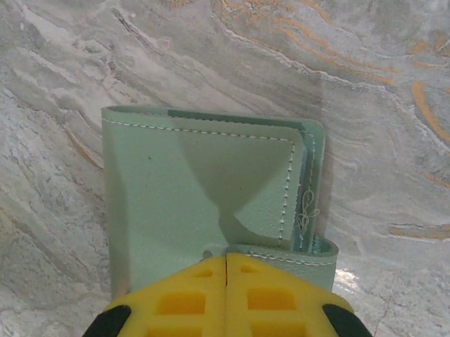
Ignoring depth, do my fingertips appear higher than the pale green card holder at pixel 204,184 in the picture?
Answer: No.
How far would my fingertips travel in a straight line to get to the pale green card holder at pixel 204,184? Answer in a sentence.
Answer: Measured at the fingertips, my distance to the pale green card holder at pixel 204,184 is 1.1 inches.
